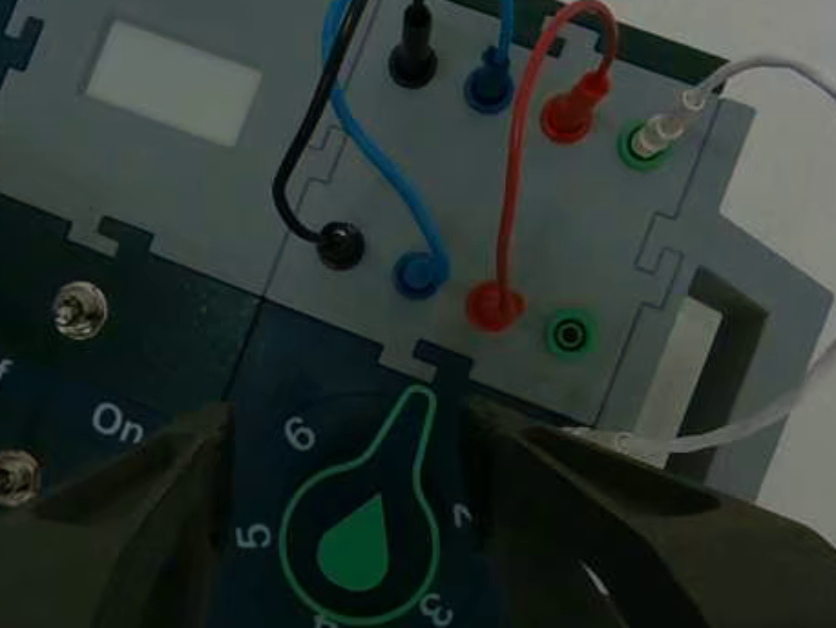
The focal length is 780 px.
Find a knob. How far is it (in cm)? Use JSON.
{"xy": [365, 532], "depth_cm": 19.7}
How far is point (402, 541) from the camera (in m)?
0.197
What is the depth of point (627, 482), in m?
0.097
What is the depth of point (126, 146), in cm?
23.1
